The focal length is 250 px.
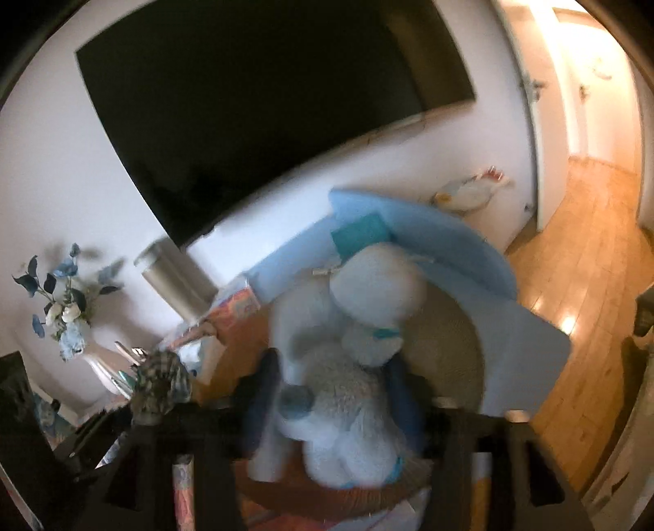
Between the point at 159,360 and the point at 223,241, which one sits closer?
the point at 159,360

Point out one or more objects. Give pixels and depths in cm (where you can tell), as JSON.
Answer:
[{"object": "round woven basket", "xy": [446, 347], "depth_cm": 20.8}, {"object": "pale-blue plush toy", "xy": [348, 368]}]

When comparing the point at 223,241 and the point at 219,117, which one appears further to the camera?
the point at 223,241

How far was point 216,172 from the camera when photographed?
1.231 feet

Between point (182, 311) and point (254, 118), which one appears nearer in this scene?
point (254, 118)

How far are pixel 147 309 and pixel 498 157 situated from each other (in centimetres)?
146.9

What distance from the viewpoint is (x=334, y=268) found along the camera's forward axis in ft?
1.488

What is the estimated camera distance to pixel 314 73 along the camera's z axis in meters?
0.357

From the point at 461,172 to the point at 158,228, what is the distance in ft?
3.278

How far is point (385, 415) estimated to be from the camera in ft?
0.320

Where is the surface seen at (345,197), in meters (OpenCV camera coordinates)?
(0.033, -0.193, 0.500)

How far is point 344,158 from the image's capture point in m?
0.573

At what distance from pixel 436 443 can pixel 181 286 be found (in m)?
0.546

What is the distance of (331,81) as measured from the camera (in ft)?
1.243

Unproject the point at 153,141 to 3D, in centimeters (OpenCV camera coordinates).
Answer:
(-29.9, -25.1, 29.2)

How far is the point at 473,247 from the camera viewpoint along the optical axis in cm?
28.4

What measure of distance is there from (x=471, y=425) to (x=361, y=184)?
657 mm

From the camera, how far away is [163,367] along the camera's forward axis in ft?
0.412
